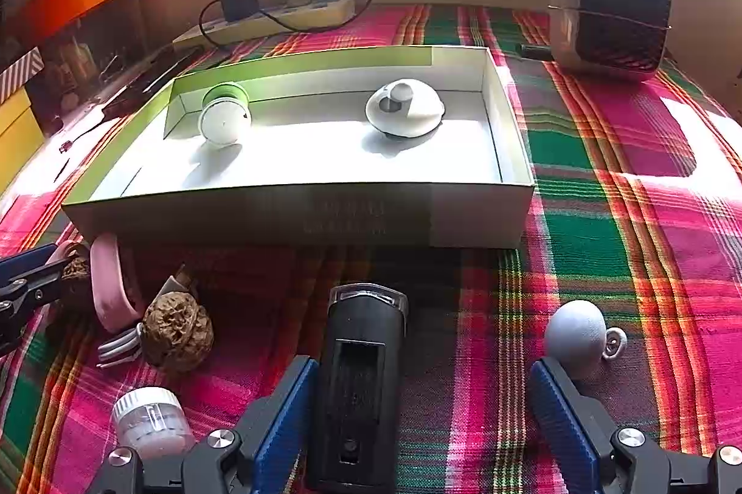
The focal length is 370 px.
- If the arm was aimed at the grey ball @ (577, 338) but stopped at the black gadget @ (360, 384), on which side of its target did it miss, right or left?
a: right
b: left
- b: left
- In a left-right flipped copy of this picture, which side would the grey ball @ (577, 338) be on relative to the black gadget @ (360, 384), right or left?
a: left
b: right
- a: left
